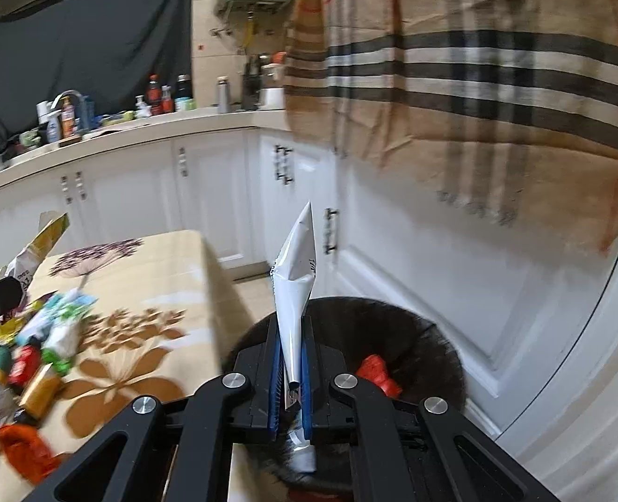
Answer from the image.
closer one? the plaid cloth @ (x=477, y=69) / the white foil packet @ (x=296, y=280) The white foil packet is in front.
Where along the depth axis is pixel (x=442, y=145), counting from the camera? It's roughly 0.298 m from the lens.
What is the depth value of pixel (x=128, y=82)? I'd say 1.180 m.
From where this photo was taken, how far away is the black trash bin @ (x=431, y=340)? Approximately 0.336 m.
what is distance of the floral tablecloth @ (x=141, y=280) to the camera Roughly 0.308 m from the viewpoint.
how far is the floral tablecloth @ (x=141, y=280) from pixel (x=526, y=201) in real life About 0.439 m, straight-line.
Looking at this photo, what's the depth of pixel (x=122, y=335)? That's 0.225 m.
